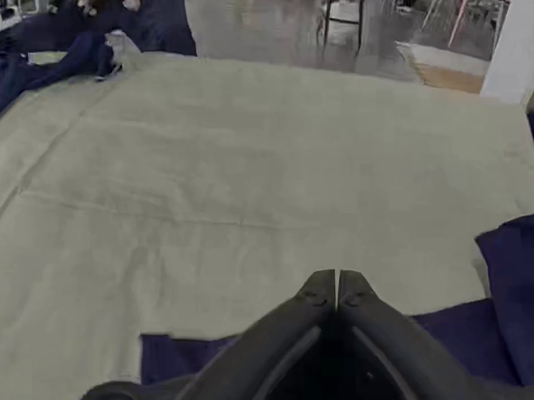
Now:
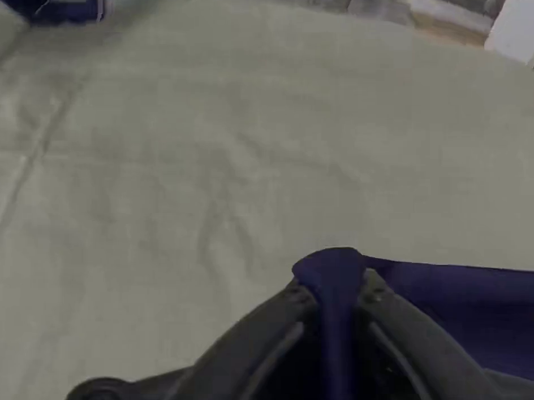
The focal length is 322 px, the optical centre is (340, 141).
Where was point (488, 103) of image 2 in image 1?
[462, 145]
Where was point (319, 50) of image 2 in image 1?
[288, 103]
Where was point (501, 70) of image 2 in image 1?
[491, 111]
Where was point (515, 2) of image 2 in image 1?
[504, 42]
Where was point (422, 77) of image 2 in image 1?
[390, 124]
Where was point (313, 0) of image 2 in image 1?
[321, 57]
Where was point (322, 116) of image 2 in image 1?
[273, 164]
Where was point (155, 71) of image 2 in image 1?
[131, 124]
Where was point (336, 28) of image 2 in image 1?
[311, 82]
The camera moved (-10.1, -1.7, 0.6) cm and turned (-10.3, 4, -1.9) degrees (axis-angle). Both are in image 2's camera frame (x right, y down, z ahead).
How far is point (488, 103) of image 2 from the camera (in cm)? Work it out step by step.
In image 1: (462, 145)
Lens distortion: too large to triangulate
Depth: about 60.1 cm
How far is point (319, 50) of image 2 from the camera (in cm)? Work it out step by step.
In image 1: (288, 103)
Lens distortion: small
Without the rotation = (288, 103) rotated by (10.3, -4, 1.9) degrees = (264, 39)
Disparity in x = 264 - 319 = -55 px
Pixels from centre = 264 - 340 = -76 px
Depth = (focal length * move right - pixels from centre * move ahead) / disparity = (322 * (-10.1) - (-76) * 0.6) / (-55) = (-3252.2 - (-45.6)) / (-55) = -3206.6 / (-55) = 58.3 cm
